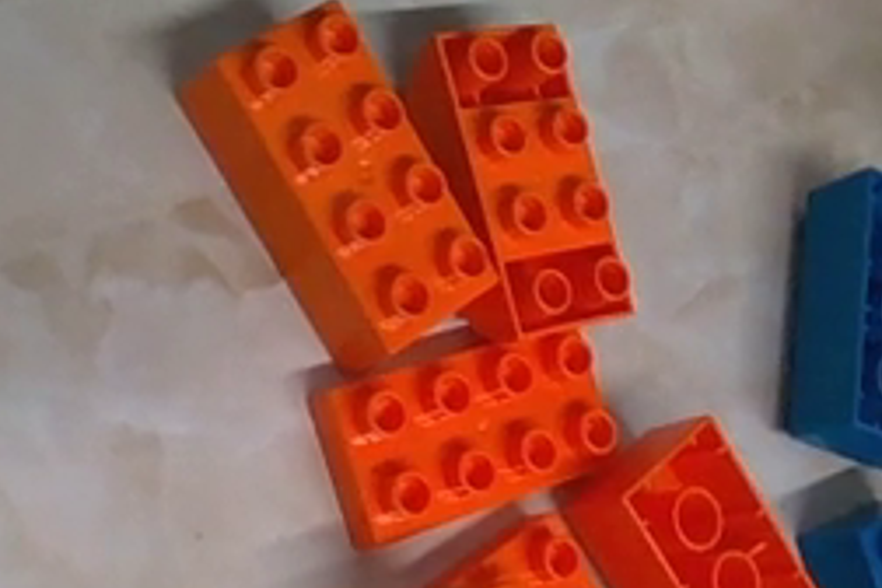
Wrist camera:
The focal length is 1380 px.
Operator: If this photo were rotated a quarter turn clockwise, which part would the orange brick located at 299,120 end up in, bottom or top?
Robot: Top
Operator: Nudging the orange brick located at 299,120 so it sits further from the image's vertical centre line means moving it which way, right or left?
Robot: Left
